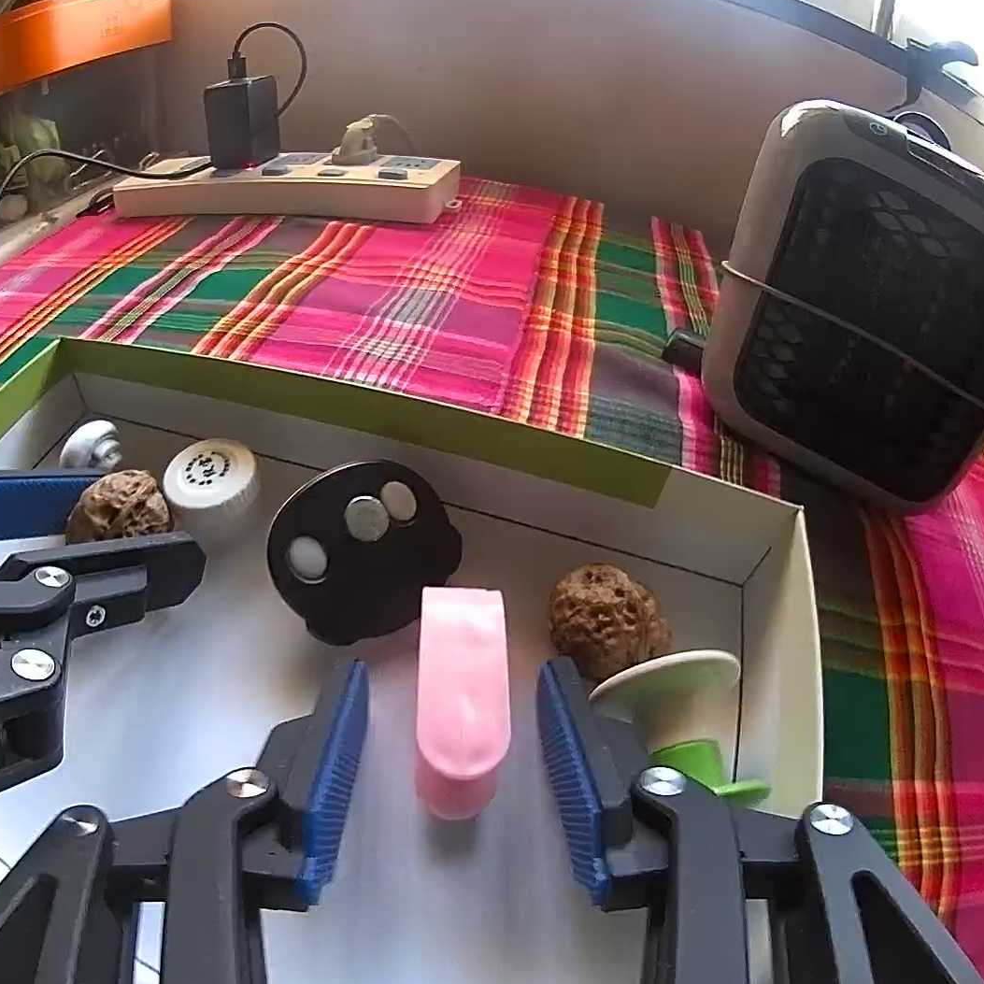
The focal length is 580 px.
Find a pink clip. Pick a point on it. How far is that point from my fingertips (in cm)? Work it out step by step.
Where the fingertips would meet: at (452, 687), depth ≈ 12.9 cm
Pink clip: at (462, 697), depth ≈ 10.6 cm
Forward = object depth - fingertip depth = 10.6 - 12.9 = -2.3 cm
Right of the fingertips ≈ 0.2 cm
Down from the fingertips ≈ -0.5 cm
Straight-line distance = √(forward² + right² + down²) = √((-2.3)² + 0.2² + (-0.5)²) = 2.4 cm
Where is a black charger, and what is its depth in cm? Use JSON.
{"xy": [243, 121], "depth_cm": 29.6}
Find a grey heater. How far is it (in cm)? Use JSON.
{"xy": [882, 305], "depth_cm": 13.0}
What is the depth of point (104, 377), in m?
0.169
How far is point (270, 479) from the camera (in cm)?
16.8
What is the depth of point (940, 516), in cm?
18.6
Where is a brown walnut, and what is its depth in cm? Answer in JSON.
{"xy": [118, 507], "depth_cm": 12.8}
